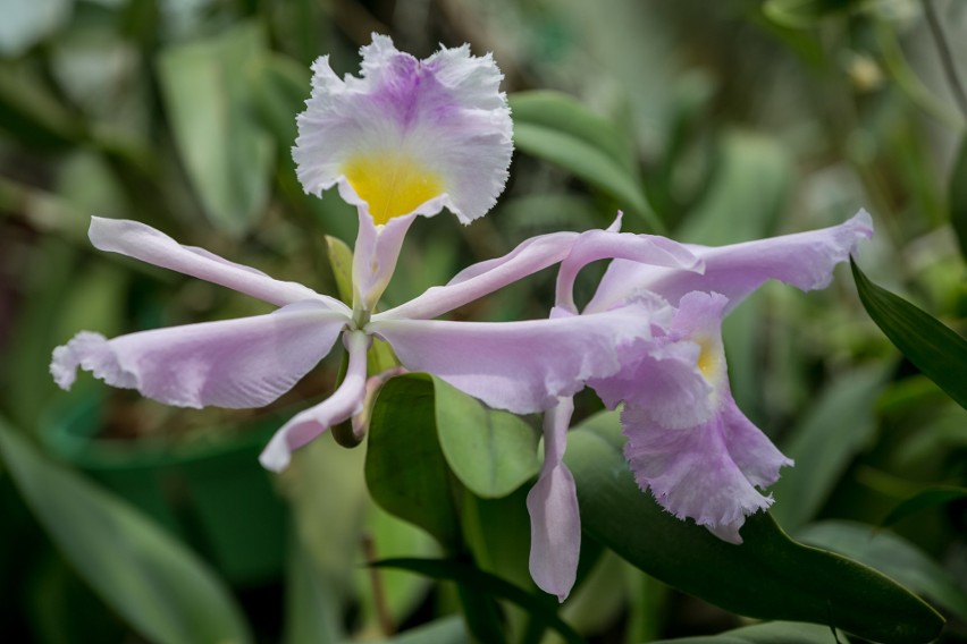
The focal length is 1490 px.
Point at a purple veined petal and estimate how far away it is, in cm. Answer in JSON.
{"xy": [209, 356], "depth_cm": 34.3}
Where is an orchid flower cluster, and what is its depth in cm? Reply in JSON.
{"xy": [499, 364], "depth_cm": 34.5}
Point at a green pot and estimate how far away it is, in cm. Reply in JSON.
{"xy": [187, 486], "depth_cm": 79.0}
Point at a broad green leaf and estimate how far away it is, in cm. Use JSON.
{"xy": [219, 123], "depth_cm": 75.6}
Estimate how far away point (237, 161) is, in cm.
72.3
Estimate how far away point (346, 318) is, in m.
0.367
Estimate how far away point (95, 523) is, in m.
0.612
